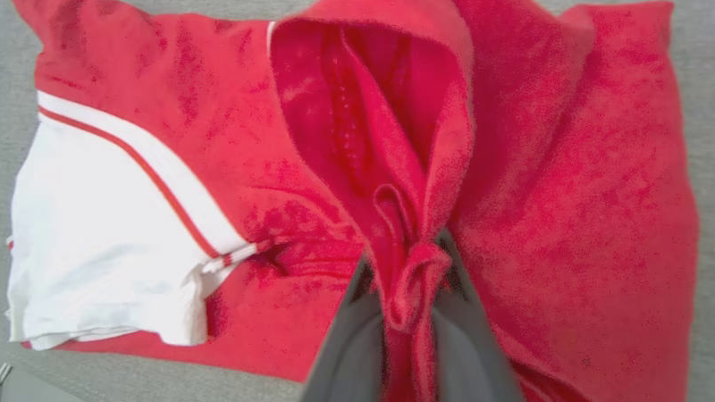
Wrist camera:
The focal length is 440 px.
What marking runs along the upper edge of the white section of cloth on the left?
A curved red stripe
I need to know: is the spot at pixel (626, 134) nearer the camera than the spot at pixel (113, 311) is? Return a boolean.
True
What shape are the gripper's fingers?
The fingers are wedge-like and taper toward their tips.
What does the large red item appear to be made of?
It appears to be made of soft fabric.
